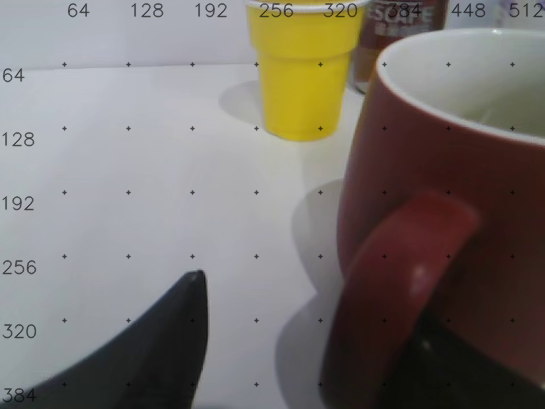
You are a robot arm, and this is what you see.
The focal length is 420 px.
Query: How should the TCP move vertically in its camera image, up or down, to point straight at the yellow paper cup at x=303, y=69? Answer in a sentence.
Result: In the wrist camera image, pointing straight at the yellow paper cup at x=303, y=69 requires the gripper to move up.
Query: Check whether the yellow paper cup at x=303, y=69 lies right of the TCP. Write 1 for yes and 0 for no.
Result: 1
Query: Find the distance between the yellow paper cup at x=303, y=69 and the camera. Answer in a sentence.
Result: Relative to the camera, the yellow paper cup at x=303, y=69 sits at a depth of 8.6 inches.
